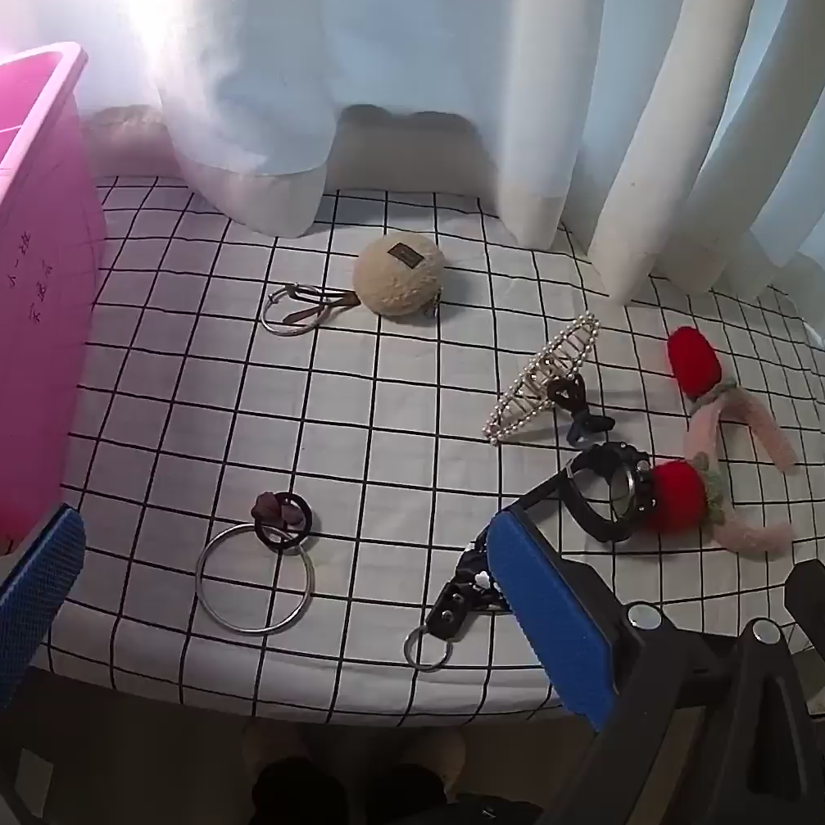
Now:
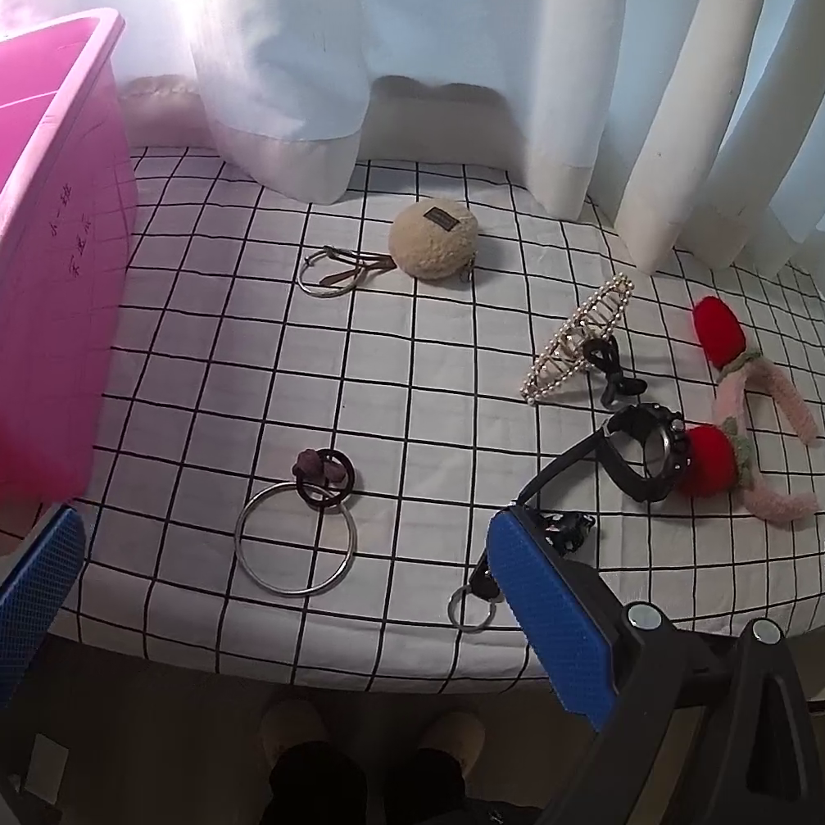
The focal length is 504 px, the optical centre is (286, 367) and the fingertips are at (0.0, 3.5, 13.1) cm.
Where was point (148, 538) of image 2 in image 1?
[113, 576]
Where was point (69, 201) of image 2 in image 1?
[28, 249]
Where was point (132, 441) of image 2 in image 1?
[97, 480]
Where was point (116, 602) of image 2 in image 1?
[84, 636]
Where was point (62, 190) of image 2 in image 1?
[21, 238]
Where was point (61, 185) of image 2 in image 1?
[19, 233]
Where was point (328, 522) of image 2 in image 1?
[287, 564]
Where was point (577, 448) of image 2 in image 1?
[541, 488]
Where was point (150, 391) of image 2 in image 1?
[114, 431]
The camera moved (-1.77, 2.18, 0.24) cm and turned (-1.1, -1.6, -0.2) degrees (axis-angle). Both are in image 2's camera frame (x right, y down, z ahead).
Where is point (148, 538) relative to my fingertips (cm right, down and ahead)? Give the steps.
Same point in image 1: (113, 576)
Lens distortion: too large to triangulate
Depth by eye: about 29.5 cm
Right of the camera: about -8.7 cm
Down from the camera: about 10.8 cm
From the fingertips = (right, down, depth) - fingertips = (-8.7, 10.8, 29.5) - (0.0, 3.5, 13.1) = (-8.7, 7.3, 16.4) cm
Would closing now pinch that exact spot? no
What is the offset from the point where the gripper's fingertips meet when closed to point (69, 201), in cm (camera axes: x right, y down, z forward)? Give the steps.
Same point in image 1: (28, 249)
Lens distortion: too large to triangulate
Depth by eye: about 26.0 cm
Right of the camera: about -12.5 cm
Down from the camera: about -9.5 cm
From the fingertips = (right, down, depth) - fingertips = (-12.5, -9.5, 26.0) - (0.0, 3.5, 13.1) = (-12.5, -13.0, 12.9) cm
Would closing now pinch that exact spot? no
